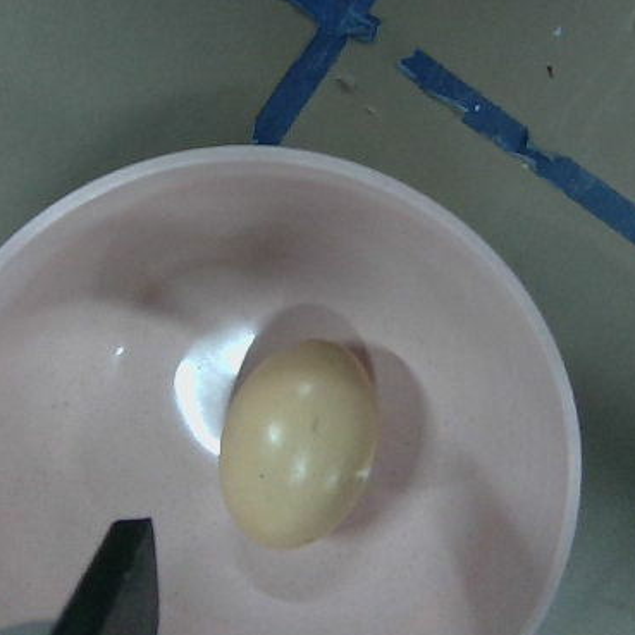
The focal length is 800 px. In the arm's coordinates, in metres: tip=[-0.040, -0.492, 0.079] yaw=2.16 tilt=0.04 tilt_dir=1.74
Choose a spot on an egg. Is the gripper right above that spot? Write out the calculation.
Egg: at (302, 424)
Going straight down, the gripper lands at: (373, 450)
Gap right in the picture ~ -0.018 m
Gap up in the picture ~ 0.009 m
Picture right, in the arm's axes = (cos(yaw), sin(yaw)) = (cos(2.16), sin(2.16)) = (-0.556, 0.831)
Picture up, in the arm's axes = (-sin(yaw), cos(yaw)) = (-0.831, -0.556)
Move = gap right * picture right + gap up * picture up = -0.018 * (-0.556, 0.831) + 0.009 * (-0.831, -0.556) = (0.003, -0.020) m
Goal = tip + move = (-0.040, -0.492) + (0.003, -0.020) = (-0.037, -0.512) m
Distance to move = sqrt(0.003**2 + (-0.020)**2) = 0.02022 m
Lined up (within 0.02 m)? 0.02022 >= 0.02, so no
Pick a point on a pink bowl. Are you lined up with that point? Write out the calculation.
Pink bowl: at (92, 351)
Going straight down, the gripper lands at: (373, 450)
Gap right in the picture ~ -0.073 m
Gap up in the picture ~ 0.025 m
Picture right, in the arm's axes = (cos(yaw), sin(yaw)) = (cos(2.16), sin(2.16)) = (-0.556, 0.831)
Picture up, in the arm's axes = (-sin(yaw), cos(yaw)) = (-0.831, -0.556)
Move = gap right * picture right + gap up * picture up = -0.073 * (-0.556, 0.831) + 0.025 * (-0.831, -0.556) = (0.020, -0.075) m
Goal = tip + move = (-0.040, -0.492) + (0.020, -0.075) = (-0.020, -0.567) m
Distance to move = sqrt(0.020**2 + (-0.075)**2) = 0.078 m
Lined up (within 0.02 m)? 0.078 >= 0.02, so no
